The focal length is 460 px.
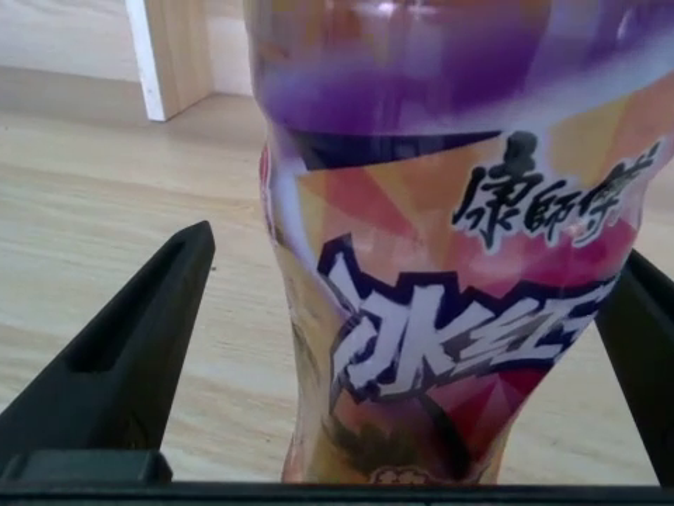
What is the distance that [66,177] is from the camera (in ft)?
1.19

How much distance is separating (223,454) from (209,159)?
0.27 m

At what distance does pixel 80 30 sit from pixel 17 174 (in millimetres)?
255

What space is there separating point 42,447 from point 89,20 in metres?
0.58

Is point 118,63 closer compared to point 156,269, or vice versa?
point 156,269

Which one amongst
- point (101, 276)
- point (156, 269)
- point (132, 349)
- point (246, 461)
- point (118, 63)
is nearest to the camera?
point (132, 349)

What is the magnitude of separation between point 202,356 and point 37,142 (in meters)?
0.32

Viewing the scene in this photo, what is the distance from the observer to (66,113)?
1.568ft

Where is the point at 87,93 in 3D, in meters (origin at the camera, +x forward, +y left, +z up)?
(0.528, 0.277, 0.178)

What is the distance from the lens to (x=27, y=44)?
55.9cm

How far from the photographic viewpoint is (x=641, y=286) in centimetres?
9.0

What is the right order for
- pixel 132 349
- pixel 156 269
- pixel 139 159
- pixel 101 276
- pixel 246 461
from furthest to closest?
pixel 139 159 → pixel 101 276 → pixel 246 461 → pixel 156 269 → pixel 132 349

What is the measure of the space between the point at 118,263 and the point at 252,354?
0.11m

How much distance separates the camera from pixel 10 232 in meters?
0.30

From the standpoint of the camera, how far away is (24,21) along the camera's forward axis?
0.54 meters

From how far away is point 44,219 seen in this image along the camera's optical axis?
1.024 feet

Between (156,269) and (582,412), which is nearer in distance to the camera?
(156,269)

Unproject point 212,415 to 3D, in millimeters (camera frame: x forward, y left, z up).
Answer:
(193, 51, -67)

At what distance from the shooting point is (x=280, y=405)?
0.20 meters

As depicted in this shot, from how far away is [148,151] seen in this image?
0.41 meters

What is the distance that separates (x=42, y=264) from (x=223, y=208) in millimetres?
112

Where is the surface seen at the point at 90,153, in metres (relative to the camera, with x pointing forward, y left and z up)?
(0.400, 0.208, 0.084)

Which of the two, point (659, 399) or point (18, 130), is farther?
point (18, 130)
